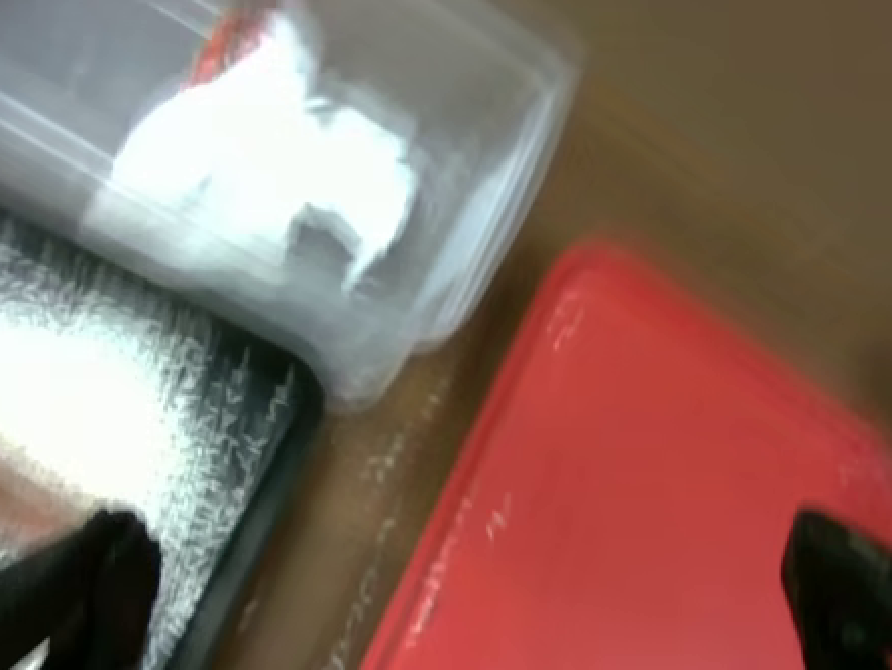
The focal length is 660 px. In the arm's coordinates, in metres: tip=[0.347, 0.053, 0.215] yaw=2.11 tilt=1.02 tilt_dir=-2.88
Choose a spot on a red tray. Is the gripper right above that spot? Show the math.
Red tray: at (656, 440)
Going straight down, the gripper lands at: (253, 620)
Offset right in the image ≈ 0.216 m
Offset up in the image ≈ 0.105 m
Image right, in the arm's axes = (cos(yaw), sin(yaw)) = (cos(2.11), sin(2.11)) = (-0.513, 0.858)
Image up, in the arm's axes = (-sin(yaw), cos(yaw)) = (-0.858, -0.513)
Move = offset right · image right + offset up · image up = 0.216 · (-0.513, 0.858) + 0.105 · (-0.858, -0.513) = (-0.201, 0.131) m
Target = tip + move = (0.347, 0.053) + (-0.201, 0.131) = (0.146, 0.184) m
Length of the move = √((-0.201)² + 0.131²) = 0.240 m
Lined up (within 0.02 m)? 0.240 ≥ 0.02, so no
